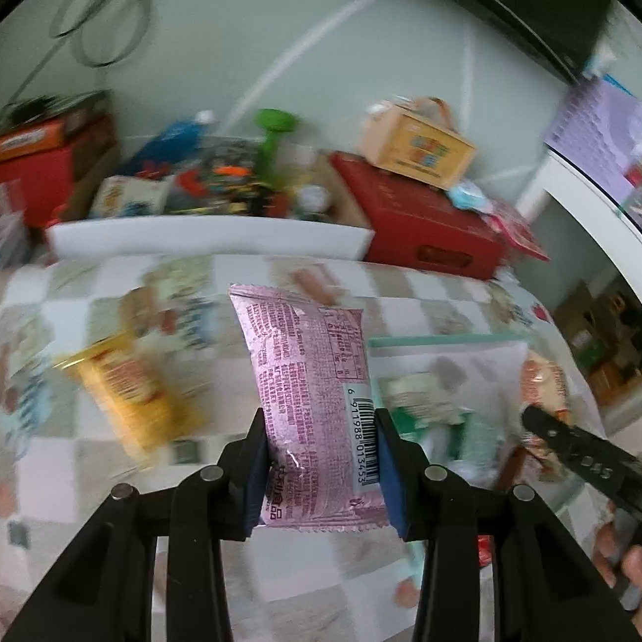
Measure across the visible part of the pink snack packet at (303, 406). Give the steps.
Physical span: about 3.7 cm
Edge pixels: (264, 411), (370, 398)
Apparent span = sqrt((370 - 264)^2 + (411 - 398)^2) = 107 px
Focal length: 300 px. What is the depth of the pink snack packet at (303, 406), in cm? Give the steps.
Distance = focal length * physical span / apparent span = 300 * 3.7 / 107 = 10.4 cm
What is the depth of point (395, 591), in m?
0.171
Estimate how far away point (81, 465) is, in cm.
15.8
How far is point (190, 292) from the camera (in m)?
0.266
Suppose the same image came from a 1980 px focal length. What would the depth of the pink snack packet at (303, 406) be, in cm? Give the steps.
Distance = focal length * physical span / apparent span = 1980 * 3.7 / 107 = 68.5 cm
